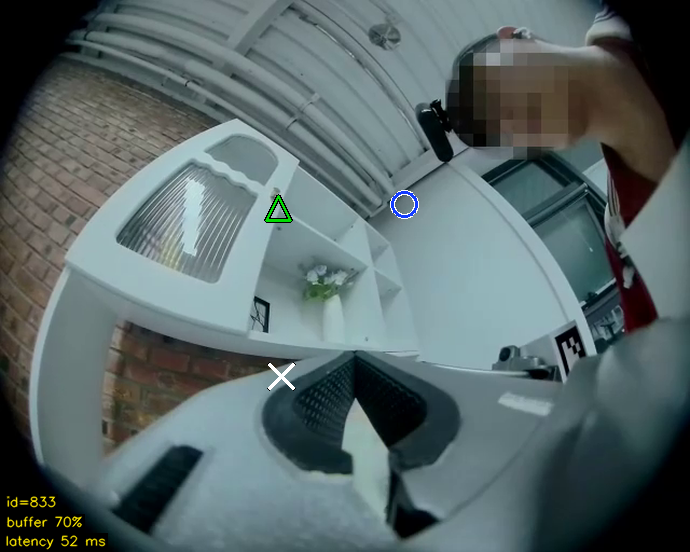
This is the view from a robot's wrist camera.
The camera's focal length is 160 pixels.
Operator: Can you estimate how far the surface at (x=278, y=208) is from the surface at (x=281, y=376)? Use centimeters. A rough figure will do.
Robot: 39
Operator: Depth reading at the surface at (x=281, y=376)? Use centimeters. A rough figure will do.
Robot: 6
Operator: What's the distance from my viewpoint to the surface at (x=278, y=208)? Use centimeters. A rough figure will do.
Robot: 36
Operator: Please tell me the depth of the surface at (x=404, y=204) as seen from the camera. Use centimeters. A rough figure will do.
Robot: 147
